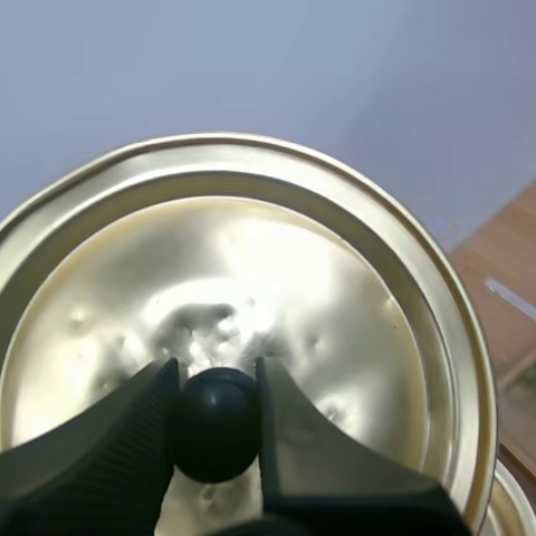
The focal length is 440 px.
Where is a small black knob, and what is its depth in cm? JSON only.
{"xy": [216, 423], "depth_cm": 11.4}
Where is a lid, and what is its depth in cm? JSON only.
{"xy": [206, 250], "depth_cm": 14.9}
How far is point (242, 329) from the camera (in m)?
0.15
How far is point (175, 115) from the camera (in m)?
0.26
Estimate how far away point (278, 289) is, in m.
0.15
